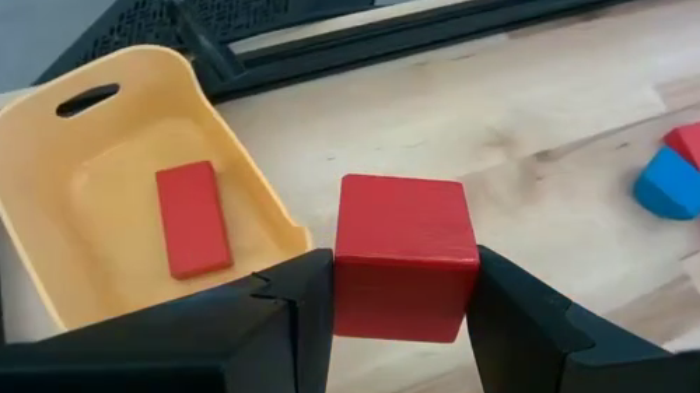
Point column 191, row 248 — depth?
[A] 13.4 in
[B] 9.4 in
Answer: [B] 9.4 in
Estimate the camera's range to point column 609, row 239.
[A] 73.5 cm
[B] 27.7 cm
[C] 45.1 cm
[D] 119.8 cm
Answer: [B] 27.7 cm
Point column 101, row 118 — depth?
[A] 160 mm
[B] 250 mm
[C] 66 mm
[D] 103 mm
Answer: [B] 250 mm
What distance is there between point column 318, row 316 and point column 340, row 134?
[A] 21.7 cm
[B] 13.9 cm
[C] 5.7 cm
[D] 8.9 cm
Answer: [A] 21.7 cm
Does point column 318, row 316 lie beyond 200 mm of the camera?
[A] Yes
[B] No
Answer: [B] No
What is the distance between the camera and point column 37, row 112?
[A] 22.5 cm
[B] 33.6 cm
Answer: [A] 22.5 cm
